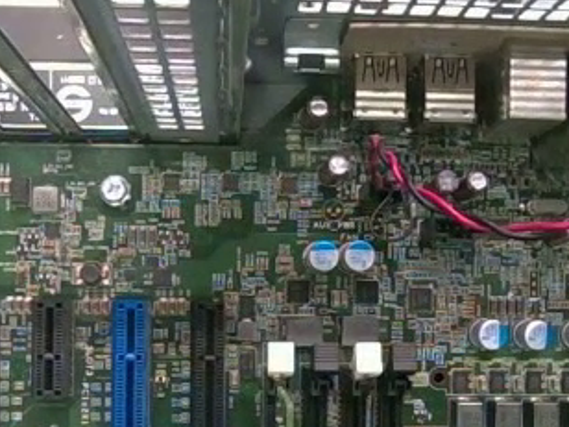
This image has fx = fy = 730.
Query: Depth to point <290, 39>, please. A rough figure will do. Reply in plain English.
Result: 18 cm, roughly.
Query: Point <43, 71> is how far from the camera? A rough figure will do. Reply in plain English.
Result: Maybe 15 cm.
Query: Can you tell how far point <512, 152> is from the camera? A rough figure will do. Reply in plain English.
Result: I'd say 21 cm.
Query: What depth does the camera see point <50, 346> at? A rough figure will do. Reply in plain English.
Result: It's about 19 cm away.
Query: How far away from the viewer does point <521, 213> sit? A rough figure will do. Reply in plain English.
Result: It's roughly 21 cm from the lens.
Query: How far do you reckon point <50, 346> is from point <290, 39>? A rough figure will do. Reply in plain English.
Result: 10 cm or so.
